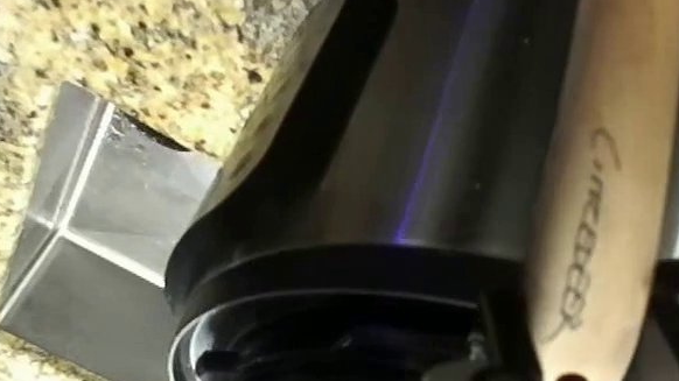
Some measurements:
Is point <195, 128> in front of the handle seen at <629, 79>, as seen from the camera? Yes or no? no
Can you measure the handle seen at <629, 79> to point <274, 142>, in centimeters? 13.3 cm
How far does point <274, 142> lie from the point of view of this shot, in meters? 0.260 m
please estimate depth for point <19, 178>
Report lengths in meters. 0.642 m
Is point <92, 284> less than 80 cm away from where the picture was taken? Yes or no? no
